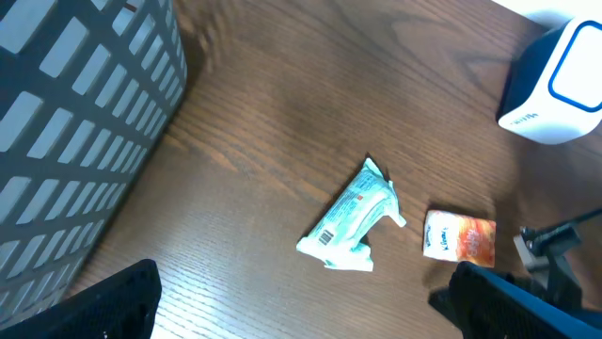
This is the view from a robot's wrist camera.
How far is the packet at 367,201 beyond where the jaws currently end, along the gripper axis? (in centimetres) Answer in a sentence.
For the fingertips to be even with the packet at 367,201, the arm must advance 19.8 cm.

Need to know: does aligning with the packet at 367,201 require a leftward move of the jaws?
Nope.

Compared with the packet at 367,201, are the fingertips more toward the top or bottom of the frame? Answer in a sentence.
The fingertips are closer to the bottom edge than the packet at 367,201.

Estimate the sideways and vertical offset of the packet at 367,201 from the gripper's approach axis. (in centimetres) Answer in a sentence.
The sideways and vertical offset from the gripper's axis to the packet at 367,201 is 6.7 cm to the right and 9.6 cm down.

